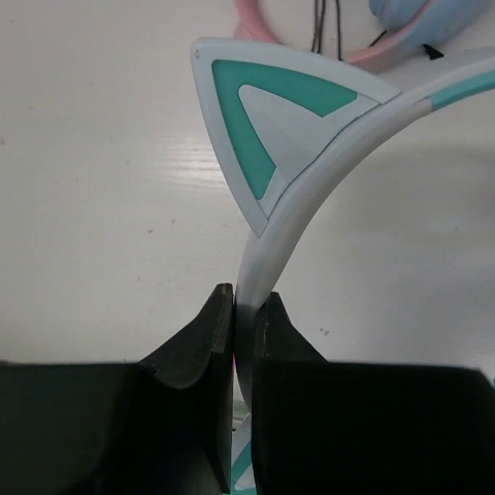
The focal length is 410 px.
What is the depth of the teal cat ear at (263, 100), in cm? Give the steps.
Real span ≈ 4.3 cm
Edges: (202, 40), (318, 154)
Span in the image = √((318 - 202)² + (154 - 40)²) = 163 px
Depth = focal length · real span / span in the image = 410 · 4.3 / 163 = 10.8 cm
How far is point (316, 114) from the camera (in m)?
0.111
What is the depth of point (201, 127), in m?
0.366
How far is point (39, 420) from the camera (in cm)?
3.1
